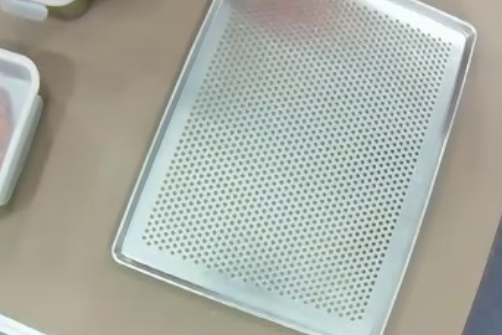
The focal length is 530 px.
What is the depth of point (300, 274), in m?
0.570
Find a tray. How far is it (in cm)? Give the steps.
Position in the image: (298, 138)
Edge pixels: (172, 96), (431, 192)
Size in the image = sqrt((431 - 172)**2 + (192 - 96)**2) = 276 px
Actual size ~ 31.0 cm
Depth = focal length * actual size / size in the image = 530 * 31.0 / 276 = 59.5 cm
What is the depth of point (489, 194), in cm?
58.5
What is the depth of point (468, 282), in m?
0.576
